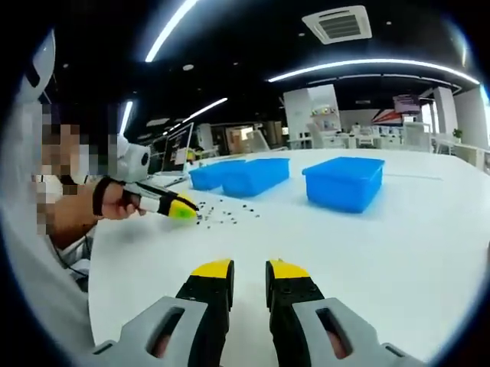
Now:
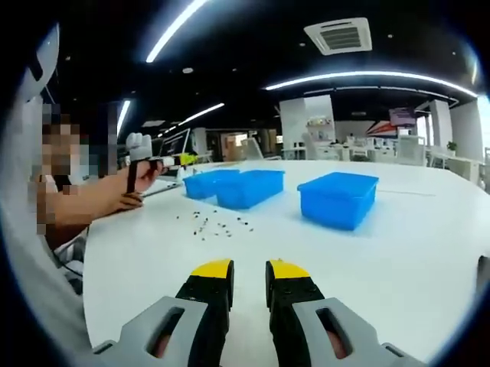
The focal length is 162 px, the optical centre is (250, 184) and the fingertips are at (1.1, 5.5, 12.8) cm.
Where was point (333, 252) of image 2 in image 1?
[340, 236]
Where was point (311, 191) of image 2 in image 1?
[317, 175]
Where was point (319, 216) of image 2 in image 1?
[326, 200]
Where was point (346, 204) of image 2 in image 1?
[353, 187]
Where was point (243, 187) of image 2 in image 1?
[248, 176]
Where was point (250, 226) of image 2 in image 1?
[256, 213]
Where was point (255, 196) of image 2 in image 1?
[261, 185]
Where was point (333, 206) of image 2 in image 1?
[338, 189]
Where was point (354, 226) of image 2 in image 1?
[361, 209]
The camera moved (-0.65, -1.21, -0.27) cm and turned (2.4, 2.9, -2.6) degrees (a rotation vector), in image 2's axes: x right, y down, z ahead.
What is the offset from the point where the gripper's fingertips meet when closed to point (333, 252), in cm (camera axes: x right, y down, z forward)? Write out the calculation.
Same point in image 1: (340, 236)
Lens distortion: too large to triangulate
Depth by eye ≈ 16.9 cm
Right of the camera ≈ 10.4 cm
Down from the camera ≈ 8.5 cm
Offset = (right, down, depth) - fingertips = (10.4, 8.5, 16.9) - (1.1, 5.5, 12.8) = (9.3, 3.0, 4.1) cm
If I closed now, would that point be between the fingertips? no
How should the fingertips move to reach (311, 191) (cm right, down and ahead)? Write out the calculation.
Same point in image 1: (317, 175)
Lens distortion: small
With the camera's turn undone = (317, 175) rotated by (-2.4, -2.9, 2.6) degrees = (308, 185)
Shift in y = 185 - 191 = -6 px, too small to triangulate
Depth by eye ≈ 25.1 cm
Right of the camera ≈ 10.1 cm
Down from the camera ≈ 1.2 cm
Offset = (right, down, depth) - fingertips = (10.1, 1.2, 25.1) - (1.1, 5.5, 12.8) = (9.0, -4.3, 12.3) cm
If I closed now, would that point be between the fingertips? no
